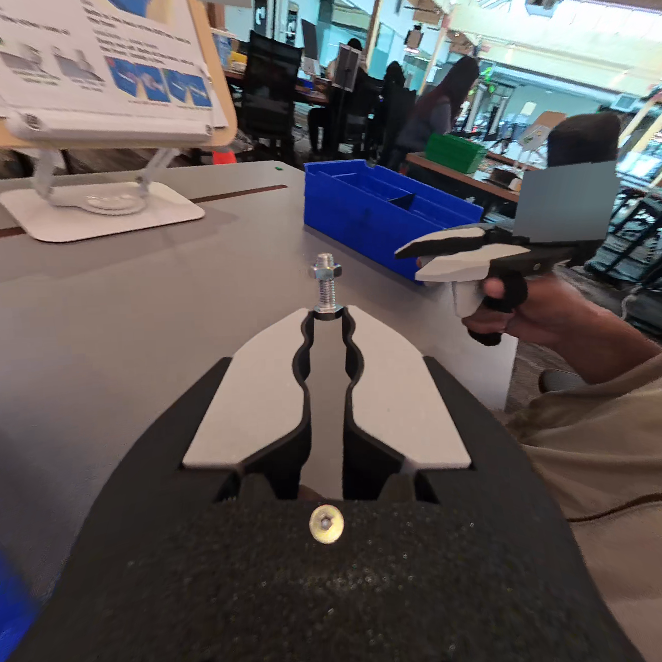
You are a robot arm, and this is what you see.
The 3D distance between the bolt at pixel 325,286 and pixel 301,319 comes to 2 cm.
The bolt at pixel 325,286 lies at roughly 13 cm from the camera.
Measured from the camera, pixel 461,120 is 303 cm away.
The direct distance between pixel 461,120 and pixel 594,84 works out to 385 cm.
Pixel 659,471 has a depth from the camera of 20 cm.
